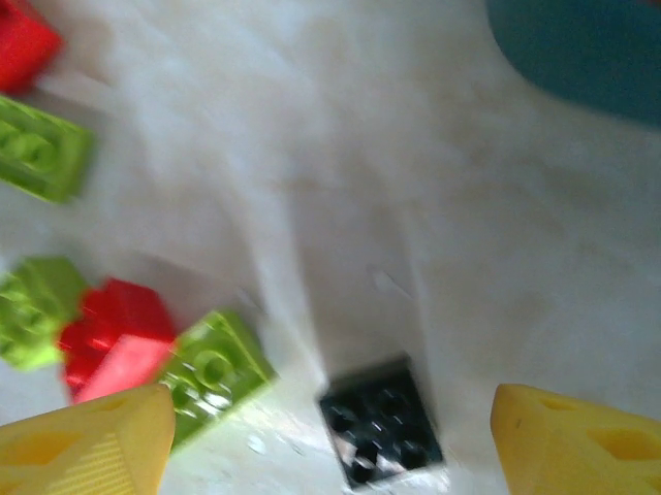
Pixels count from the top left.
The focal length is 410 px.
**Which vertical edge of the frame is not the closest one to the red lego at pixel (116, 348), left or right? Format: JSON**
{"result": "right"}

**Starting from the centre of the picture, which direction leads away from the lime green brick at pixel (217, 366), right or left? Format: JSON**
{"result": "right"}

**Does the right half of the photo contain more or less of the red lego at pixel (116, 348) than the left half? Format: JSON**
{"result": "less"}

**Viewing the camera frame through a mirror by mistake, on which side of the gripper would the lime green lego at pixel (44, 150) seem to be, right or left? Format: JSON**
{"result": "right"}

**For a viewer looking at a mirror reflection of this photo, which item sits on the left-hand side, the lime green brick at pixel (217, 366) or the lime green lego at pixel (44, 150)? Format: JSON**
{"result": "the lime green brick"}

